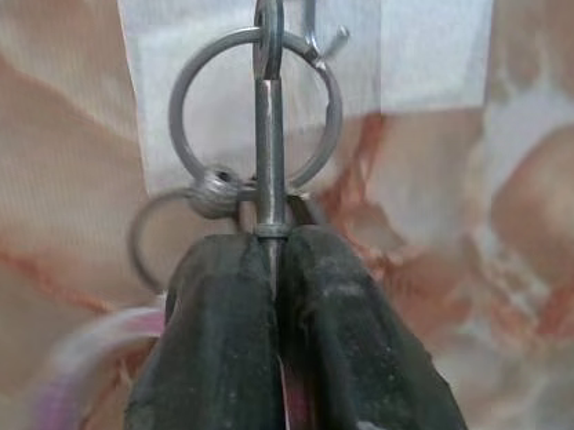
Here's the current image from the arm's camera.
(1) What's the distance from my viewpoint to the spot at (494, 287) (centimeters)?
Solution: Roughly 22.0 centimeters.
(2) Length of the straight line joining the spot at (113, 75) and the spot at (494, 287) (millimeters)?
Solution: Roughly 162 millimeters.
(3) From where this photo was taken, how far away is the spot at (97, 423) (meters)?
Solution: Roughly 0.179 meters.
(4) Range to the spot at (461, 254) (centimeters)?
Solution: Roughly 20.5 centimeters.
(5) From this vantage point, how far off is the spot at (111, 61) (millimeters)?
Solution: Roughly 129 millimeters.
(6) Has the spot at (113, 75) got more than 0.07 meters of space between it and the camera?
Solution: Yes.
